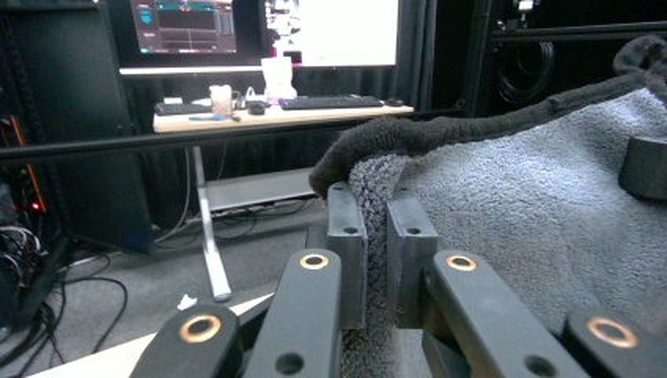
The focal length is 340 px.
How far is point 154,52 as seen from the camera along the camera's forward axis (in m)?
1.32

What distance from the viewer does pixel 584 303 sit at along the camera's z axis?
0.12 m

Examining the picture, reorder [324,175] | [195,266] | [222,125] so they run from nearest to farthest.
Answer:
[324,175]
[222,125]
[195,266]

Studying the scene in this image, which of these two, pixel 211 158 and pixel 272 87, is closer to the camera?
pixel 272 87

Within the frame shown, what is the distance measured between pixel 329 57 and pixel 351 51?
0.382ft

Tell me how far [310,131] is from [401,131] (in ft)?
3.46

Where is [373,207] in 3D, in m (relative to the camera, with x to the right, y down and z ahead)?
(0.011, 0.005, 0.097)

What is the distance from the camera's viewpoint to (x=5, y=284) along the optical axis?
1.15m

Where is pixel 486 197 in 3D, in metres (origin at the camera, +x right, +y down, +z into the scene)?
(0.053, 0.003, 0.118)

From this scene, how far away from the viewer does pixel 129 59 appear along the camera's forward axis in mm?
1286

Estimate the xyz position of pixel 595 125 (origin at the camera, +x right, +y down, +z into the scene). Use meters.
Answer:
(0.108, -0.027, 0.140)

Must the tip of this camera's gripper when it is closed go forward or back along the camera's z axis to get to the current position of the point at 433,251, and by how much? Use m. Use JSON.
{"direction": "back", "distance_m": 0.034}

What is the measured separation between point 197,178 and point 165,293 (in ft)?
1.67

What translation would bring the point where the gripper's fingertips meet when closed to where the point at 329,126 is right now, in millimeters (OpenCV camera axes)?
(-24, -221, 1053)

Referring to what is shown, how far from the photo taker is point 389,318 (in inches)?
3.57

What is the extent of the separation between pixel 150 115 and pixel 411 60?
1526mm

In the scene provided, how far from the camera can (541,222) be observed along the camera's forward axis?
0.12 m

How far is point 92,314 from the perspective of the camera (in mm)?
1334

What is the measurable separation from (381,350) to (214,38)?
5.138ft

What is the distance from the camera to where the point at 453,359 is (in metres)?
0.07

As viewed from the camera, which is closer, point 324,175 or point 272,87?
point 324,175

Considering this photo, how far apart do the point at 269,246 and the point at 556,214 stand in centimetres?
175.0

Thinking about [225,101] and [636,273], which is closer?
[636,273]

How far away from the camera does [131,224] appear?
1.46 meters

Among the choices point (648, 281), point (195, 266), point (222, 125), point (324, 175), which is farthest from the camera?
point (195, 266)

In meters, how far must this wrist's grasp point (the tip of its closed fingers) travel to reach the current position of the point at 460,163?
0.04

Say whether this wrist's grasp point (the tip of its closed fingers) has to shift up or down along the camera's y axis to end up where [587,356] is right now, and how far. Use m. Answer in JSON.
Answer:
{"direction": "down", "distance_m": 0.017}
